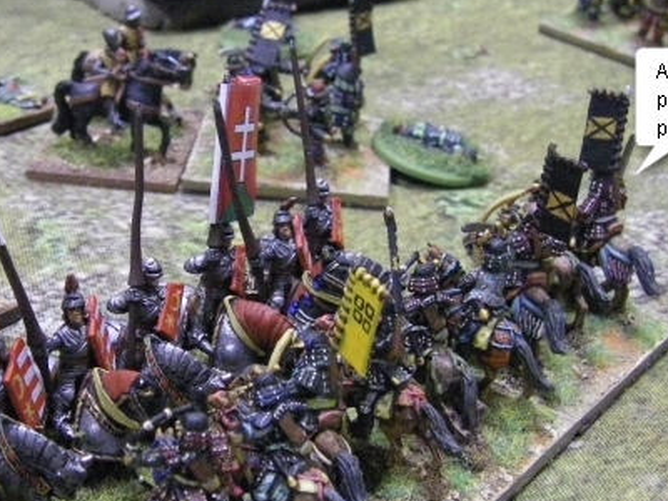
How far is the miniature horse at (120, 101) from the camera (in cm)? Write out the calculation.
Edges: (55, 86), (190, 86)
True span ≈ 3.1 cm
Apparent span = 190 - 55 = 135 px
Focal length ≈ 1420 px
Distance from the camera = focal length × true span / apparent span = 1420 × 3.1 / 135 = 32.6 cm
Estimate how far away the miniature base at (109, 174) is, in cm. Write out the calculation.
Edges: (25, 171), (200, 125)
True span ≈ 4.2 cm
Apparent span = √((200 - 25)² + (171 - 125)²) = 181 px
Distance from the camera = focal length × true span / apparent span = 1420 × 4.2 / 181 = 33.0 cm
